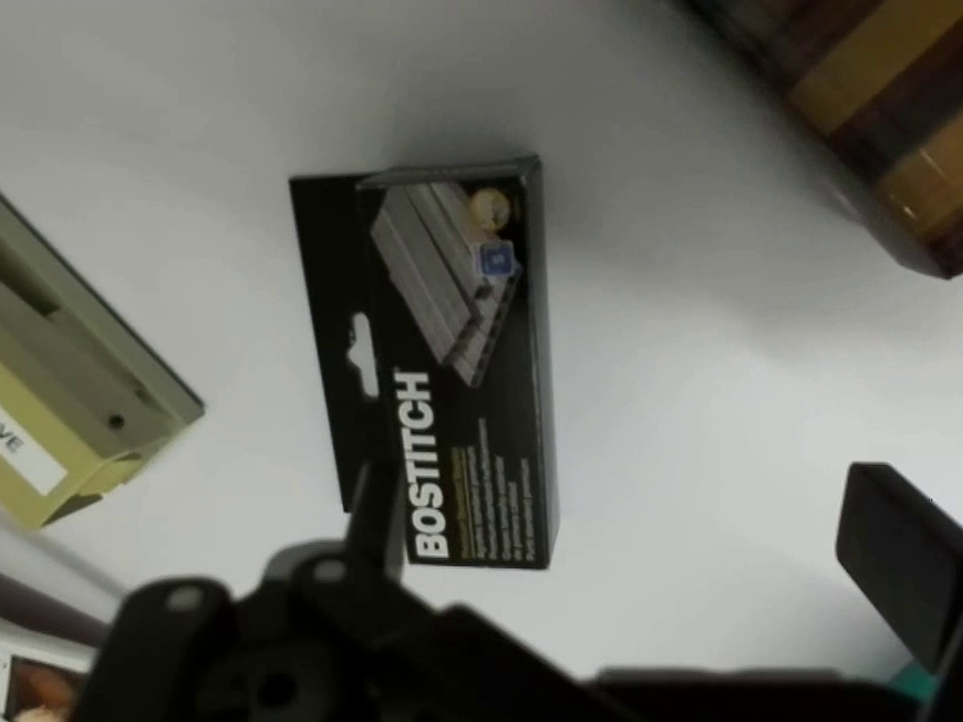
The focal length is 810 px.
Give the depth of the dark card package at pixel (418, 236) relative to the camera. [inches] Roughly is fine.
8
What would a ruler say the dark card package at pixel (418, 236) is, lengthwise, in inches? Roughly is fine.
4
